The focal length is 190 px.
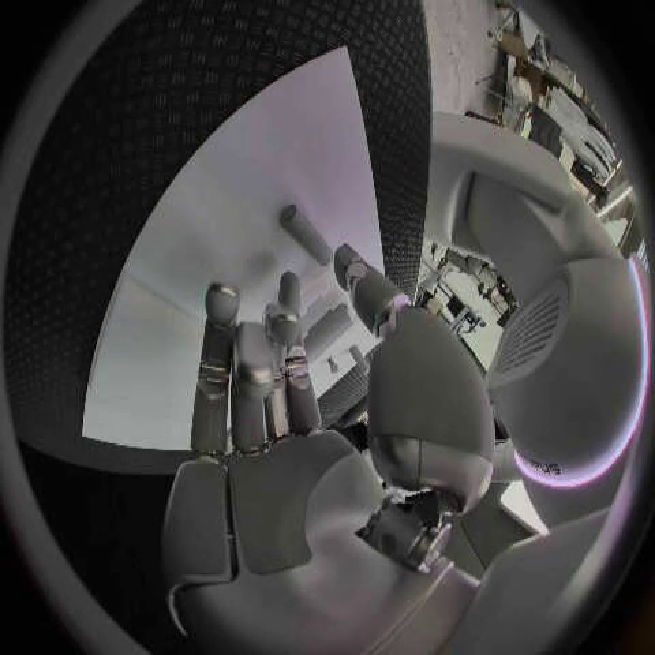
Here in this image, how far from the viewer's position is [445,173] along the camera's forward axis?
22.3cm

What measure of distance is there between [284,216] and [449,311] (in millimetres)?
1688

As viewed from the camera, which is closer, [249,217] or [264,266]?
[249,217]

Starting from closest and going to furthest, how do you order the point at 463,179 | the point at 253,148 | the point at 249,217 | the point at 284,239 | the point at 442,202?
1. the point at 253,148
2. the point at 249,217
3. the point at 284,239
4. the point at 463,179
5. the point at 442,202

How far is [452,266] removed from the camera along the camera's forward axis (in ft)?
6.85

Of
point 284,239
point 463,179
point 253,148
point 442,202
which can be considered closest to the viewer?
point 253,148

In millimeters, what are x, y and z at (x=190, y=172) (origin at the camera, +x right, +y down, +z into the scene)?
(-69, -64, 68)

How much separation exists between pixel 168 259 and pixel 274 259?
0.07m

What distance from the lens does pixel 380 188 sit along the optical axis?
5.69 inches

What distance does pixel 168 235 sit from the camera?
0.260 feet

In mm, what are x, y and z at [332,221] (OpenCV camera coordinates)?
(8, -68, 140)

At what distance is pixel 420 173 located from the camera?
161 mm

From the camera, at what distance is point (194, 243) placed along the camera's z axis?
9.2 cm

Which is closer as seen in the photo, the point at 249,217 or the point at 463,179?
the point at 249,217

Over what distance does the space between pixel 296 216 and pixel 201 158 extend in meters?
0.06

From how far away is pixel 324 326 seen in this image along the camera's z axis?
0.18 meters

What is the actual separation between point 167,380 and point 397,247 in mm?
284

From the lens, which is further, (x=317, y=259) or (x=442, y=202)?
(x=442, y=202)

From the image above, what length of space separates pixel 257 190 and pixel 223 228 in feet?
0.09

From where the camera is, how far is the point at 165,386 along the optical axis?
136mm

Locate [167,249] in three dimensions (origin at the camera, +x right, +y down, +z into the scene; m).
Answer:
(-0.093, -0.037, 0.083)

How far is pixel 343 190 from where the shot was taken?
127 millimetres

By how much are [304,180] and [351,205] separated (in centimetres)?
4.8
